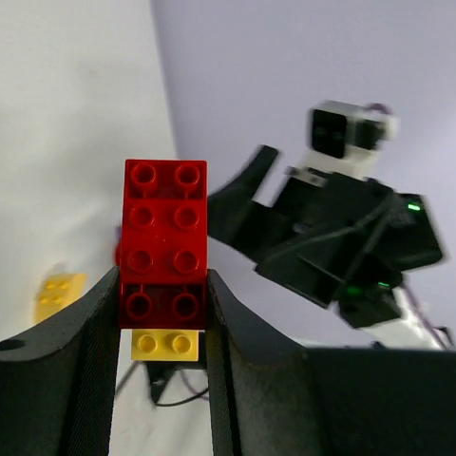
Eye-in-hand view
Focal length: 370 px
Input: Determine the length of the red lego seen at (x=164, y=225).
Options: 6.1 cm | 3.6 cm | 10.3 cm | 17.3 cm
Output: 6.1 cm
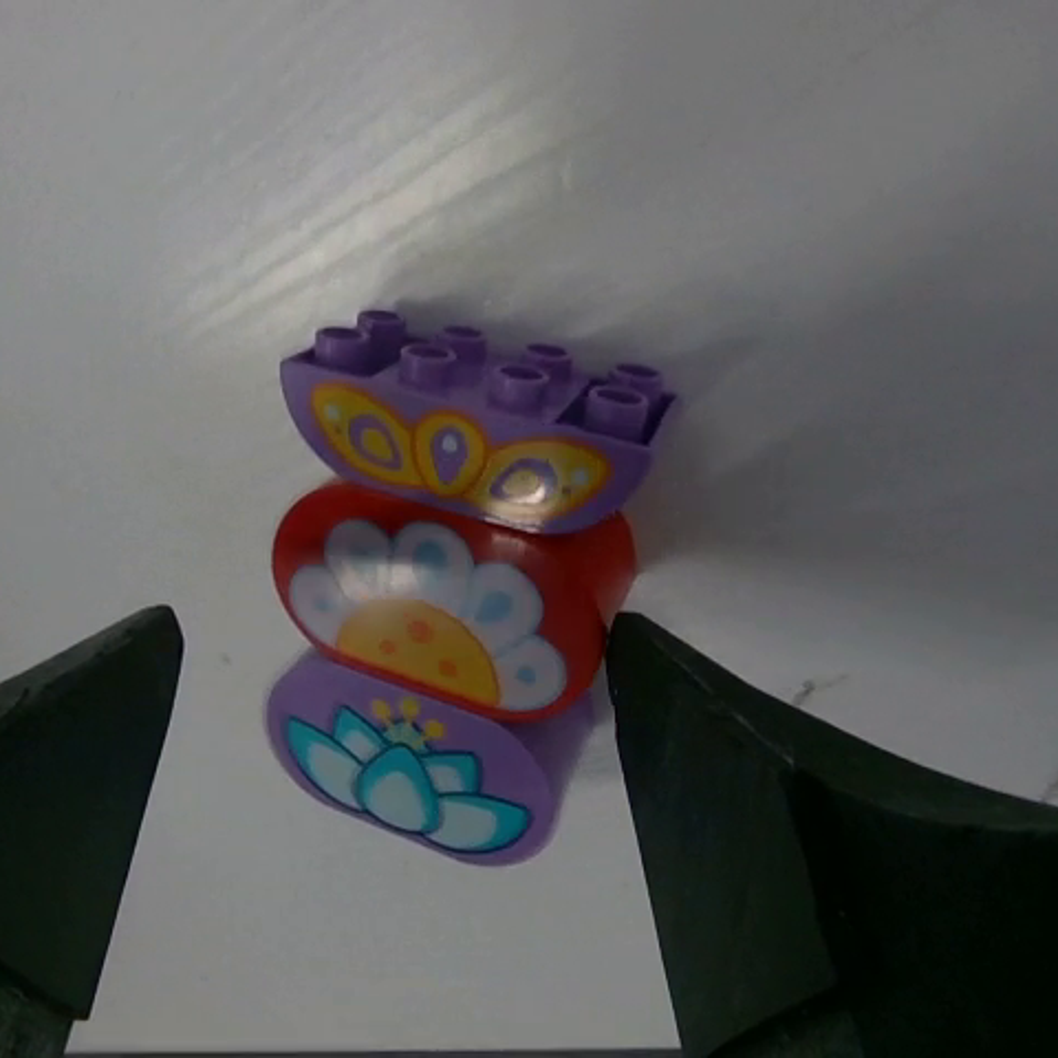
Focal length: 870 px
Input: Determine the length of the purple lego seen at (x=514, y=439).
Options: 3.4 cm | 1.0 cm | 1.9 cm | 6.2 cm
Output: 6.2 cm
